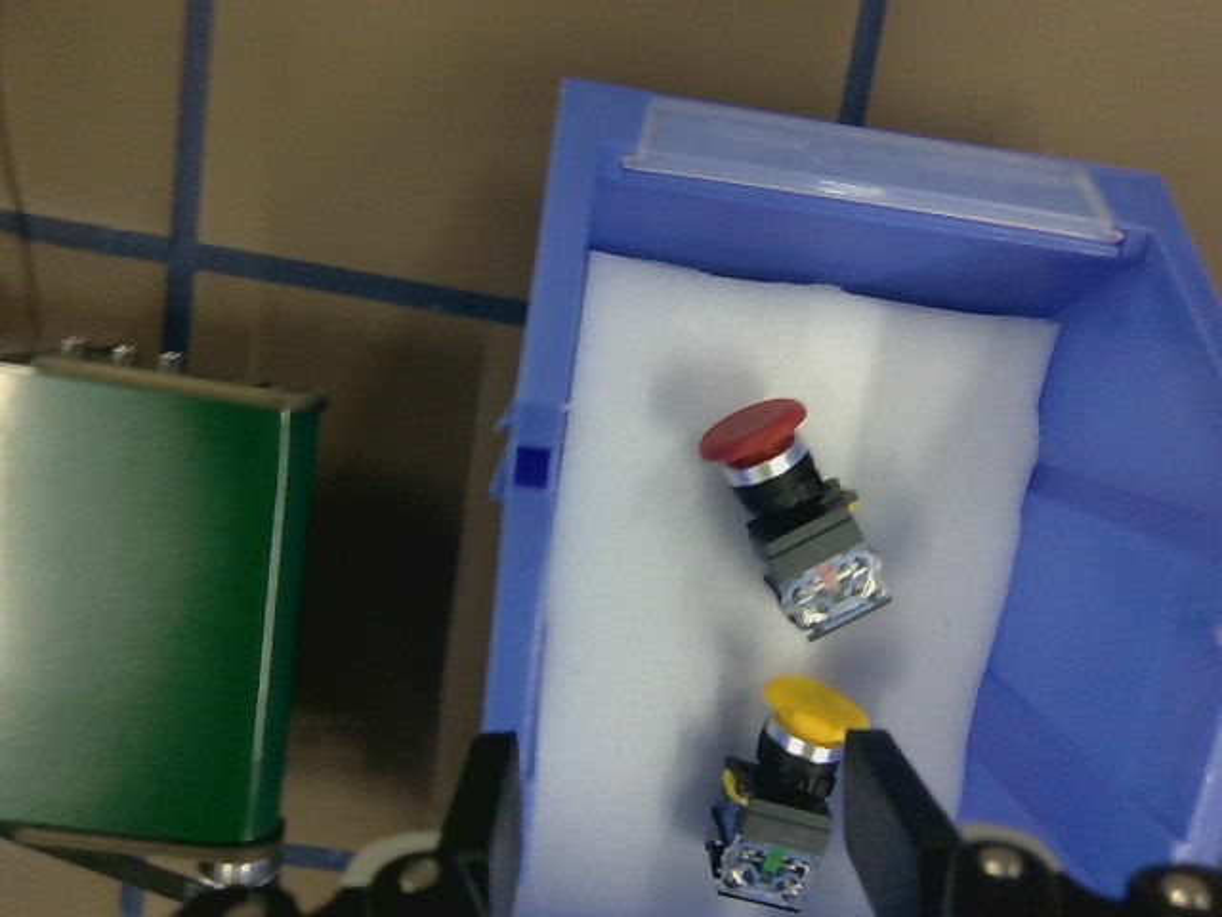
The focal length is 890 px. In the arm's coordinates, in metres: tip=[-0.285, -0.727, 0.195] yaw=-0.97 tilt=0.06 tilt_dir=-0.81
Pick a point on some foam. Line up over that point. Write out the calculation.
Foam: pixel (669, 631)
Going straight down, the gripper lands at: (620, 570)
Gap right in the image ~ 0.017 m
Gap up in the image ~ -0.024 m
Image right, in the arm's axes = (cos(yaw), sin(yaw)) = (cos(-0.97), sin(-0.97)) = (0.565, -0.825)
Image up, in the arm's axes = (-sin(yaw), cos(yaw)) = (0.825, 0.565)
Move = gap right * image right + gap up * image up = 0.017 * (0.565, -0.825) + (-0.024) * (0.825, 0.565) = (-0.010, -0.028) m
Target = tip + move = (-0.285, -0.727) + (-0.010, -0.028) = (-0.295, -0.755) m
Length of the move = sqrt((-0.010)**2 + (-0.028)**2) = 0.030 m
Already lined up (within 0.02 m)? 0.030 >= 0.02, so no
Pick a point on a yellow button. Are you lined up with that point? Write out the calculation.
Yellow button: pixel (812, 711)
Going straight down, the gripper lands at: (620, 570)
Gap right in the image ~ 0.066 m
Gap up in the image ~ -0.047 m
Image right, in the arm's axes = (cos(yaw), sin(yaw)) = (cos(-0.97), sin(-0.97)) = (0.565, -0.825)
Image up, in the arm's axes = (-sin(yaw), cos(yaw)) = (0.825, 0.565)
Move = gap right * image right + gap up * image up = 0.066 * (0.565, -0.825) + (-0.047) * (0.825, 0.565) = (-0.001, -0.081) m
Target = tip + move = (-0.285, -0.727) + (-0.001, -0.081) = (-0.286, -0.808) m
Length of the move = sqrt((-0.001)**2 + (-0.081)**2) = 0.081 m
Lined up (within 0.02 m)? 0.081 >= 0.02, so no
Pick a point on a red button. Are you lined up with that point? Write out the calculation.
Red button: pixel (757, 430)
Going straight down, the gripper lands at: (620, 570)
Gap right in the image ~ 0.043 m
Gap up in the image ~ 0.053 m
Image right, in the arm's axes = (cos(yaw), sin(yaw)) = (cos(-0.97), sin(-0.97)) = (0.565, -0.825)
Image up, in the arm's axes = (-sin(yaw), cos(yaw)) = (0.825, 0.565)
Move = gap right * image right + gap up * image up = 0.043 * (0.565, -0.825) + 0.053 * (0.825, 0.565) = (0.068, -0.006) m
Target = tip + move = (-0.285, -0.727) + (0.068, -0.006) = (-0.217, -0.733) m
Length of the move = sqrt(0.068**2 + (-0.006)**2) = 0.068 m
Lined up (within 0.02 m)? 0.068 >= 0.02, so no
